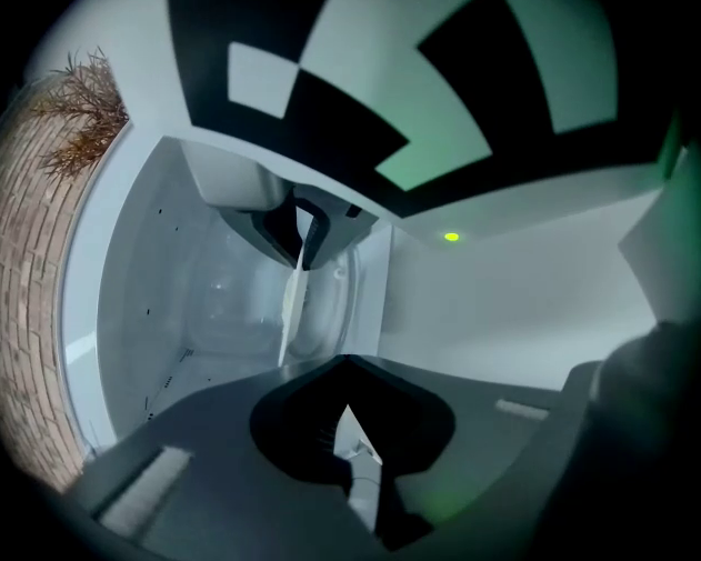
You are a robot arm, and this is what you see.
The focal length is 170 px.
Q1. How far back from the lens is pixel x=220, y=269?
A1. 27.2 cm

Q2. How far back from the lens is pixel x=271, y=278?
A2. 33.1 cm

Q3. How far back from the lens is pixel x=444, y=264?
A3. 12.5 cm

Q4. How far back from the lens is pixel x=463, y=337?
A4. 10.3 cm

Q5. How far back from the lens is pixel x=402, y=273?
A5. 15.4 cm

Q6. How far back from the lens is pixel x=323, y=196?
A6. 8.9 cm

